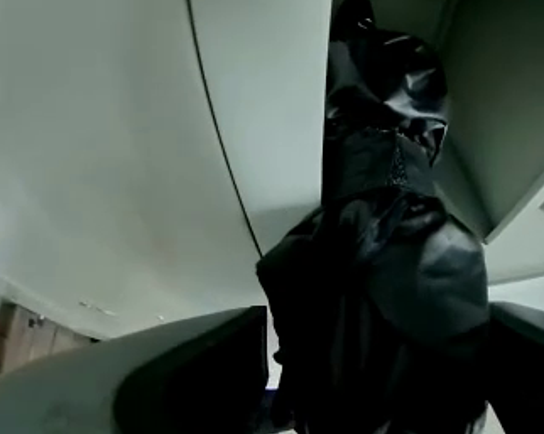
Checking: how far is point (467, 86) from my camera right now, in inches? Tell me briefly.
Answer: Maybe 9.2 inches.
I need to know which is nearer the camera, point (492, 200) or point (462, 24). Tell me briefly.
Answer: That's point (492, 200).
What's the z-distance of point (529, 81) from the camera, in inches? Tell me briefly.
Answer: The camera is 5.0 inches from point (529, 81).
Do you think point (484, 159) or point (533, 97) is closer to the camera? Tell me briefly.
Answer: Pretty sure it's point (533, 97).
At what distance from the camera does point (500, 137) appear, in inches? Tell me briefly.
Answer: It's roughly 6.9 inches from the lens.
